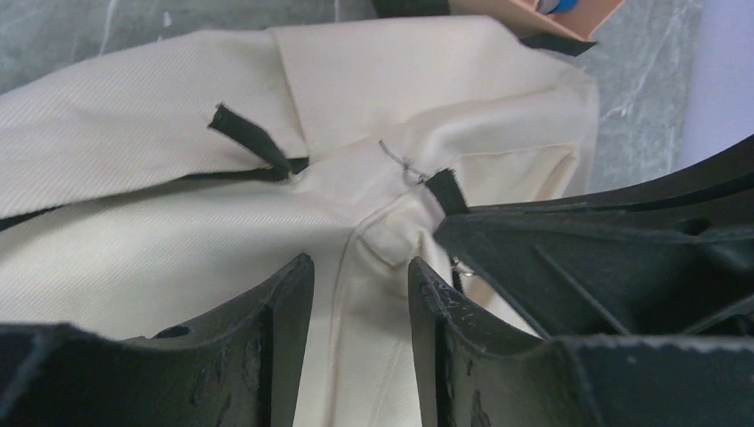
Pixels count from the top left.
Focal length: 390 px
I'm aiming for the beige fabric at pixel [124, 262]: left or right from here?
left
